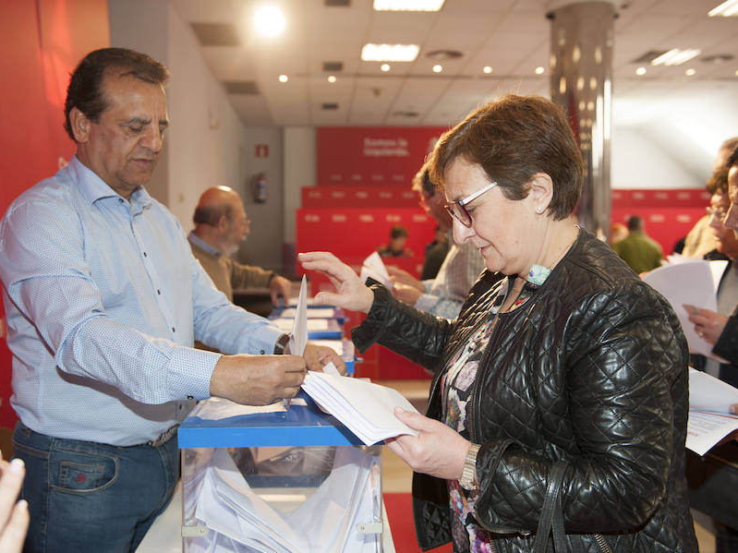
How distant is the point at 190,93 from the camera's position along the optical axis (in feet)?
23.9

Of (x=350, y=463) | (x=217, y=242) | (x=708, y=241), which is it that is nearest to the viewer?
(x=350, y=463)

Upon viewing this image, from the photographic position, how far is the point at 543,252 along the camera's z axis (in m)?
1.16

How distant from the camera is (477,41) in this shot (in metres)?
7.62

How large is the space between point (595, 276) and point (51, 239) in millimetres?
1108

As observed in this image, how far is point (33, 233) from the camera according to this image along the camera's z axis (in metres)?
1.26

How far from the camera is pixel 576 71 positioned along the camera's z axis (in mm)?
6116

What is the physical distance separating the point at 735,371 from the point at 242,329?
184 cm

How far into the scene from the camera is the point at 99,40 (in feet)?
13.2

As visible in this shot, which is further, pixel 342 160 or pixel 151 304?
pixel 342 160

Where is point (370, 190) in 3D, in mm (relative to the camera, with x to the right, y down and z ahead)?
(35, -1757, 12021)

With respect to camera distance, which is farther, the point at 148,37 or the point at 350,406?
the point at 148,37

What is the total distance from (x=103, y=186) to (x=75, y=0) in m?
2.86

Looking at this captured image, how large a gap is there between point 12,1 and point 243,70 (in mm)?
6334

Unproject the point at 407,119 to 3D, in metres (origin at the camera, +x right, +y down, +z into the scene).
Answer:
(0.82, -3.34, 12.51)

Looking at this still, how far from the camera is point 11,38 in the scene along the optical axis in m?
2.72

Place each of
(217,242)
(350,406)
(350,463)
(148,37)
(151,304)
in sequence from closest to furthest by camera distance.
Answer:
(350,406) < (350,463) < (151,304) < (217,242) < (148,37)

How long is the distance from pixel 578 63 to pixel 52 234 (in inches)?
237

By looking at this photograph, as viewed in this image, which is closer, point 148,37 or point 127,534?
point 127,534

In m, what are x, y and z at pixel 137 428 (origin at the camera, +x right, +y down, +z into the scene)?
(-0.55, 0.36, 1.38)

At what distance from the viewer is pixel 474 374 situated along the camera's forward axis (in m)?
1.16

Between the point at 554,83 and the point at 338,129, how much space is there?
287 inches

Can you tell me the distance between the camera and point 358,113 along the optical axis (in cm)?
1185
